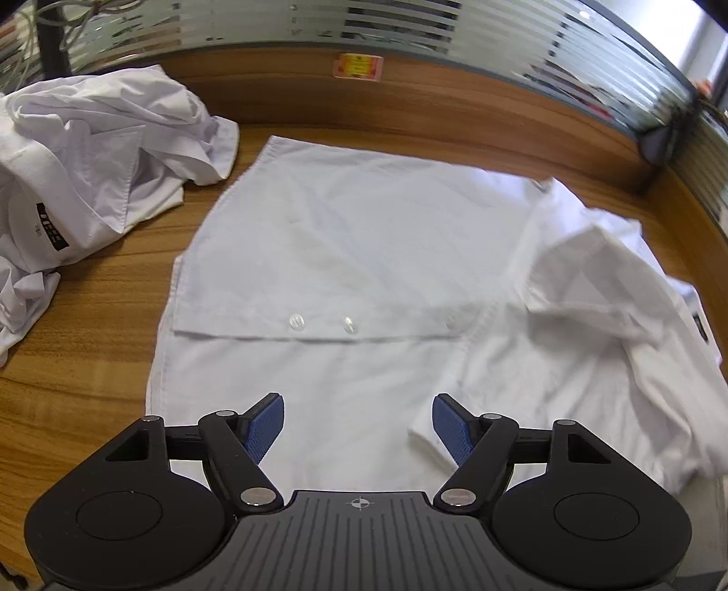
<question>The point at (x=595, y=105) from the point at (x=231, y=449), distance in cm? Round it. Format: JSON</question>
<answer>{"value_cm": 71}</answer>
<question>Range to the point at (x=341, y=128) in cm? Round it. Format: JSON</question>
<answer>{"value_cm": 43}</answer>
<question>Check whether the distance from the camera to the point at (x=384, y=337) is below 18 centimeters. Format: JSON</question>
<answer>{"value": false}</answer>
